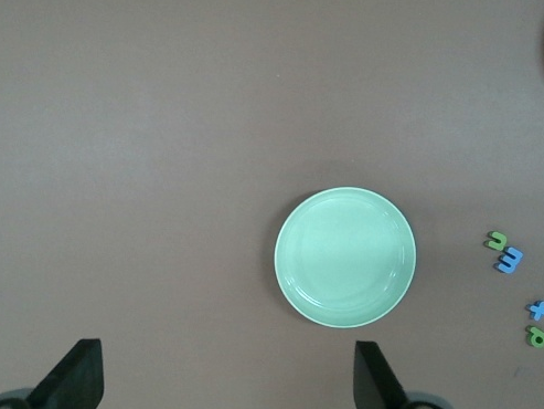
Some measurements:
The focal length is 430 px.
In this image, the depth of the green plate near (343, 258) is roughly 25 inches.
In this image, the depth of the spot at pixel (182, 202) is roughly 24 inches.
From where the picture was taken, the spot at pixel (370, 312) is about 24 inches away.
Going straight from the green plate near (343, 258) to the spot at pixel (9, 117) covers 20 inches.
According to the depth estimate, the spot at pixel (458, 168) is 25 inches from the camera.
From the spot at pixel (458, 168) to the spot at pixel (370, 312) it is 10 inches.
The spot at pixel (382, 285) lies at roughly 25 inches from the camera.
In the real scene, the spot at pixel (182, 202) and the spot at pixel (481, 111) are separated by 18 inches, point to point.
